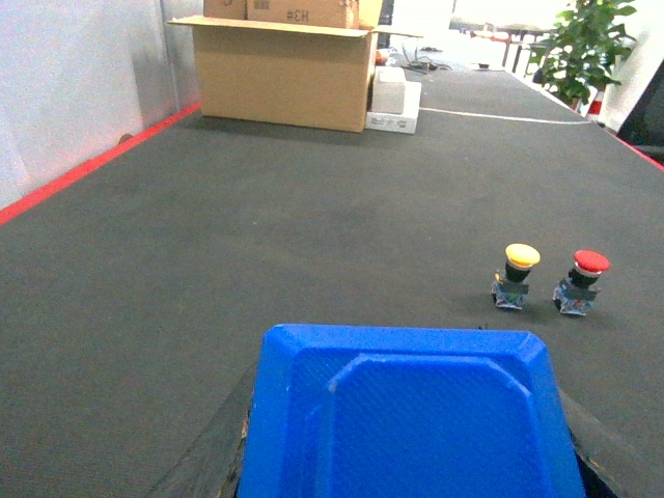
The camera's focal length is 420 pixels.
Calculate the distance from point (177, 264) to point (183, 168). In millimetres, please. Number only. 359
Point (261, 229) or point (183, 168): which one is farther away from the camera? point (183, 168)
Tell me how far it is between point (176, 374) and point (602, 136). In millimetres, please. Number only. 1359
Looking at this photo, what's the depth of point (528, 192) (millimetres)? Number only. 872
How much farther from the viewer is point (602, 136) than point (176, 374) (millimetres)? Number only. 842
